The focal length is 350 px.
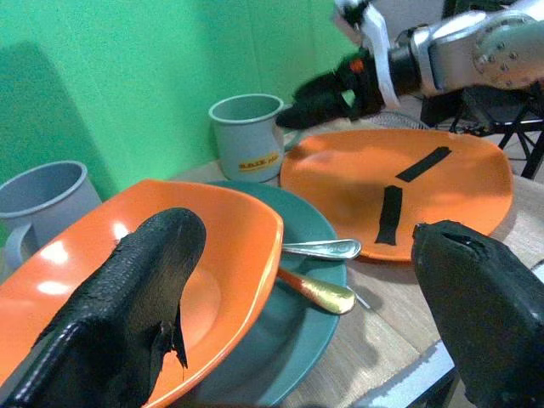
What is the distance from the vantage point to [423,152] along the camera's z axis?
0.40m

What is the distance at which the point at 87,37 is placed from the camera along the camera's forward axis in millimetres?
329

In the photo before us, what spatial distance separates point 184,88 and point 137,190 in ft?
0.51

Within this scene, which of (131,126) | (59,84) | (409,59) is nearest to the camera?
(409,59)

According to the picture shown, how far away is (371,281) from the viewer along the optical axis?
0.27m

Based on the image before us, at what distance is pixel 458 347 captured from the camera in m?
0.08

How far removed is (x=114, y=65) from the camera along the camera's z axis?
1.154 feet

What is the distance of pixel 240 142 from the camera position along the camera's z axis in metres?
0.37

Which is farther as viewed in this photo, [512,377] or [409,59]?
[409,59]

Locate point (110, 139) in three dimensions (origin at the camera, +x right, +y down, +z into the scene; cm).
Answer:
(-18.3, -7.2, 38.2)

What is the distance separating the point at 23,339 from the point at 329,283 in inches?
7.64

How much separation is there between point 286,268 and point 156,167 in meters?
0.24

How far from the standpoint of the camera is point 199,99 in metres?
0.41

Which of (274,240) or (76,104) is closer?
(274,240)

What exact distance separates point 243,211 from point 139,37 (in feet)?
0.75

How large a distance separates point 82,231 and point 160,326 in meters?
0.25

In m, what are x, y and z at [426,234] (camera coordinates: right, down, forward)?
(0.041, 0.008, 0.094)

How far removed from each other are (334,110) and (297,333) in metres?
0.19

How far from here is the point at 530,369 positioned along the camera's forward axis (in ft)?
0.20

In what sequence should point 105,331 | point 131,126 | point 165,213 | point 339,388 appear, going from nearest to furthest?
point 105,331 < point 165,213 < point 339,388 < point 131,126

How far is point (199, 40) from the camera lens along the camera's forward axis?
0.39 metres

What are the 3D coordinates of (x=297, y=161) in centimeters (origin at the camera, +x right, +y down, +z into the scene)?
(2.6, -5.0, 40.8)

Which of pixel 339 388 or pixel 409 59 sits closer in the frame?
pixel 339 388
